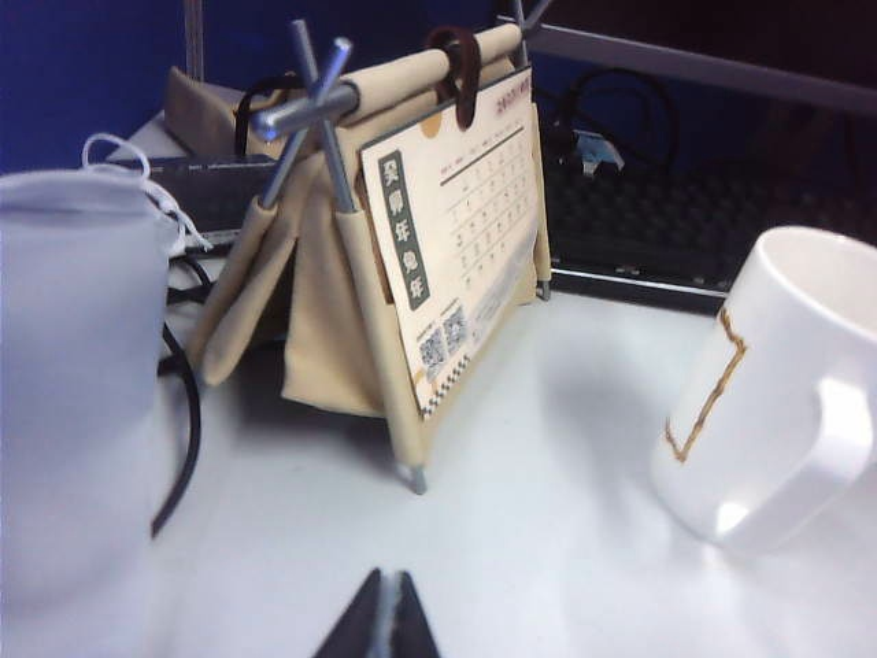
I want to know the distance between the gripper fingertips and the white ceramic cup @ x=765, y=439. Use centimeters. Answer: 19.1 cm
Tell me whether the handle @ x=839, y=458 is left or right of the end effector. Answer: Right
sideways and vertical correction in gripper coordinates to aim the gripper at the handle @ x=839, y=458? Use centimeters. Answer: Right by 13.2 cm / down by 5.3 cm
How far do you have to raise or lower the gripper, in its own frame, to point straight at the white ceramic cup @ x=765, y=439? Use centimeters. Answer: Down by 7.1 cm
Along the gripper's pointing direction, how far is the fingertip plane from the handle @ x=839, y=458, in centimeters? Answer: 9.1 cm
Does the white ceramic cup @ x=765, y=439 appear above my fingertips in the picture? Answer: Yes
